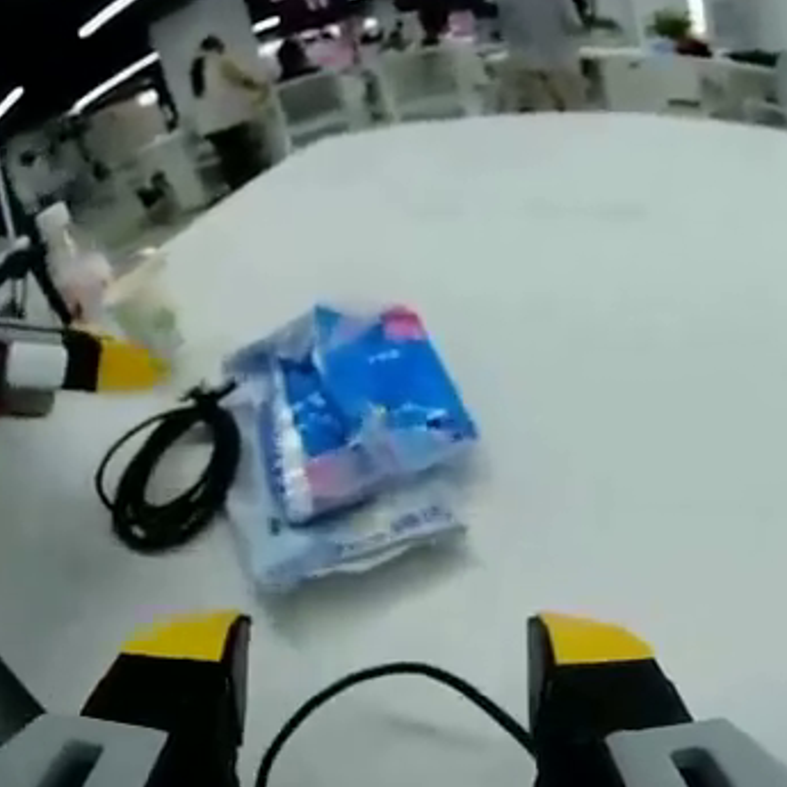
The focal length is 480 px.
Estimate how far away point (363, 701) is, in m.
0.168
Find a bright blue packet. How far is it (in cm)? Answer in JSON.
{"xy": [357, 400], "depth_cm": 26.0}
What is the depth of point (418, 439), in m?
0.226
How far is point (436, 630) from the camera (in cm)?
18.6
